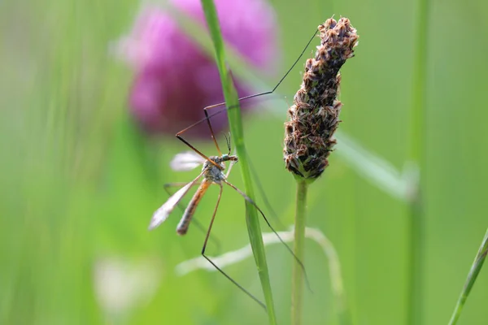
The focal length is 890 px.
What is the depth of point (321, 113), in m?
0.152
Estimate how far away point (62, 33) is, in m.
0.213
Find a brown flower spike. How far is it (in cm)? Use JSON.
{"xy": [318, 102], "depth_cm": 15.2}
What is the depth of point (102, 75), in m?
0.226
